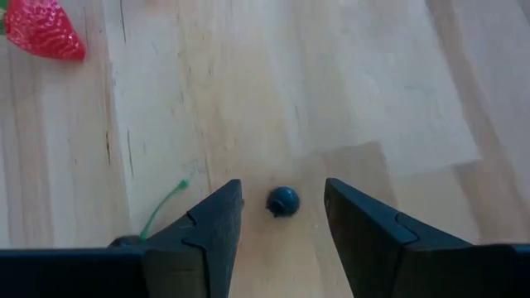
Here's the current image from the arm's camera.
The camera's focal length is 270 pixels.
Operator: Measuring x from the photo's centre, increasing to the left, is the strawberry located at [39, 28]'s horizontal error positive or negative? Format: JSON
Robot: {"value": "positive"}
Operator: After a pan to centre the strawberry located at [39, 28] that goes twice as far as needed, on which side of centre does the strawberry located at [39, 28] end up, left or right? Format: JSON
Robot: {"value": "right"}
